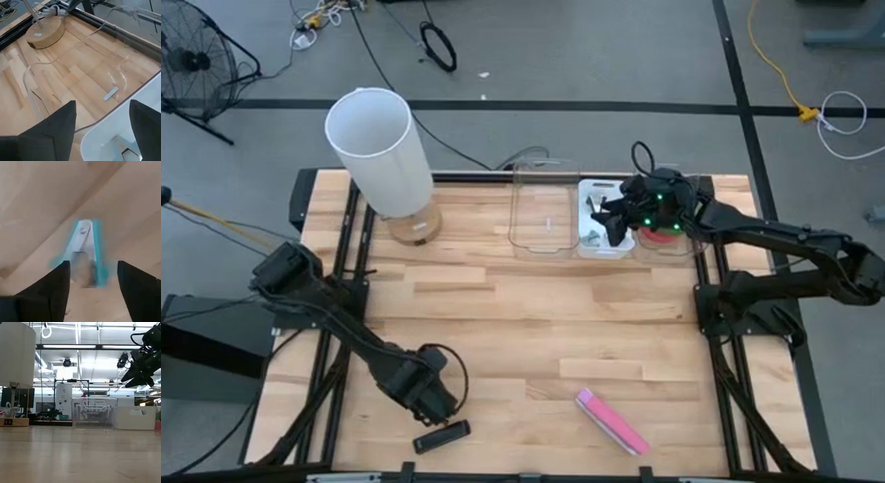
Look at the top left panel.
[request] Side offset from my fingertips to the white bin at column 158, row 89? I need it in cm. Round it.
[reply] Estimate: 10 centimeters to the right.
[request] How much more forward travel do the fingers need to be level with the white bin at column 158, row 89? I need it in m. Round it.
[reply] Close to 0.12 meters.
